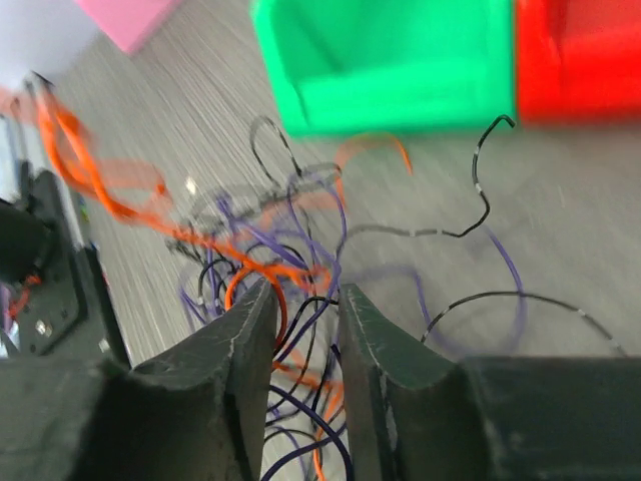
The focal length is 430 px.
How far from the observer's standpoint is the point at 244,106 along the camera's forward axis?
323mm

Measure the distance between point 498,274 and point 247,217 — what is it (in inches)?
6.16

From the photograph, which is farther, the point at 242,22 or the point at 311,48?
the point at 242,22

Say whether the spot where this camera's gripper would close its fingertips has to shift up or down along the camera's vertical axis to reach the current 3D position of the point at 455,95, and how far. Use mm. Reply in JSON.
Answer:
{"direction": "up", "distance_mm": 82}

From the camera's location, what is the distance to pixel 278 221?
268 mm

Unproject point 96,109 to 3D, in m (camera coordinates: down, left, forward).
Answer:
(-0.135, 0.231, 0.440)

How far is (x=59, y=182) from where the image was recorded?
0.421 metres

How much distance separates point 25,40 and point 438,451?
68.0cm

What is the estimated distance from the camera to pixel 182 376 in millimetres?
69

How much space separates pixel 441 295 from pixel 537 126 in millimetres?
94

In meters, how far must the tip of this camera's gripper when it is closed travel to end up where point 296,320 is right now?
0.089

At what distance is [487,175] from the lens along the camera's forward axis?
8.37 inches

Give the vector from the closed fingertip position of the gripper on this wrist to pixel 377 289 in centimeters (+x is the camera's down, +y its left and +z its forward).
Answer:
(0.7, -3.4, 7.1)

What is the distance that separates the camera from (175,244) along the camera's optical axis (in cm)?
30.7

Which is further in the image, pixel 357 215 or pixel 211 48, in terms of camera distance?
pixel 211 48

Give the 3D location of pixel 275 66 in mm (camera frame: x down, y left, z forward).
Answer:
(-91, 23, 226)

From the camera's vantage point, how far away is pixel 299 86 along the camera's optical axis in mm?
230

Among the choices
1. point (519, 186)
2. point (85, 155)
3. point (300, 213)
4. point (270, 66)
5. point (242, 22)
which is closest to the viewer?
point (519, 186)

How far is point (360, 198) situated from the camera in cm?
24.4

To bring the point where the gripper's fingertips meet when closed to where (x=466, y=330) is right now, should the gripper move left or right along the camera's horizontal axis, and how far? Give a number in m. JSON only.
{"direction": "right", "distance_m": 0.070}

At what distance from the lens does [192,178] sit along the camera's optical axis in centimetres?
32.4

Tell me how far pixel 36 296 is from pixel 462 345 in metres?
0.337

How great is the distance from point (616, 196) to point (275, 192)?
0.592ft

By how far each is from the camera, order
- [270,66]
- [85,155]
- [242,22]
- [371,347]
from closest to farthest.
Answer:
[371,347] → [270,66] → [242,22] → [85,155]

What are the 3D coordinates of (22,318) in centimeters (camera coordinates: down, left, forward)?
(6.4, 24.6, 35.1)

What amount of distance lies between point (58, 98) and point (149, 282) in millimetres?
331

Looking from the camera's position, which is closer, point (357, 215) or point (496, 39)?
point (496, 39)
